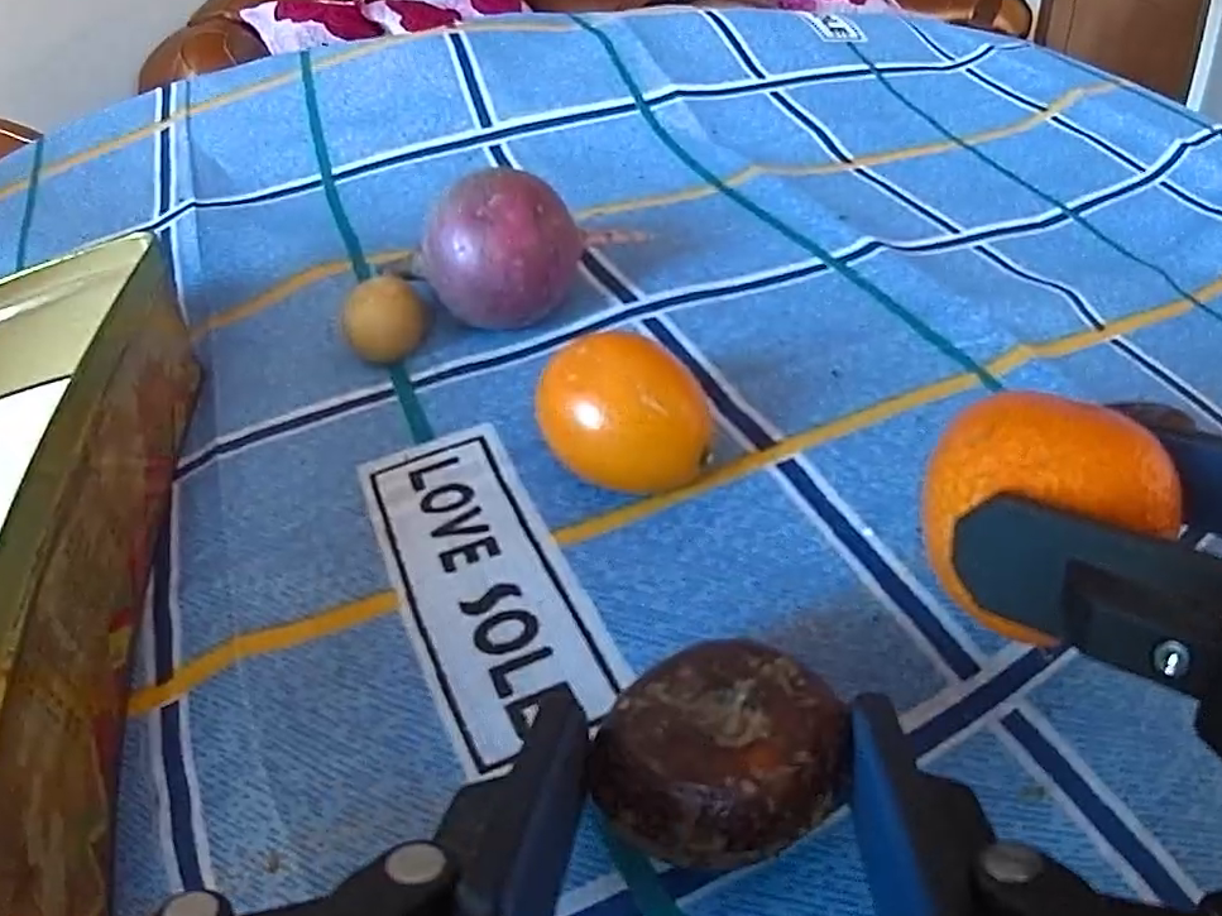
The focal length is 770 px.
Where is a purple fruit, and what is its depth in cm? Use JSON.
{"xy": [499, 248], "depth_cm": 20.2}
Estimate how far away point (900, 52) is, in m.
0.41
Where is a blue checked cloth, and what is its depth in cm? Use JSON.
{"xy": [851, 230], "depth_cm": 28.0}
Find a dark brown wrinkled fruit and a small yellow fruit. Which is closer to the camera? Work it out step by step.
Dark brown wrinkled fruit: pixel (718, 761), depth ≈ 10.4 cm
Small yellow fruit: pixel (388, 321), depth ≈ 20.7 cm
Comparison: 10.4 < 20.7
Closer: dark brown wrinkled fruit
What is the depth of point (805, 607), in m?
0.16
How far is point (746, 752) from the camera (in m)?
0.10
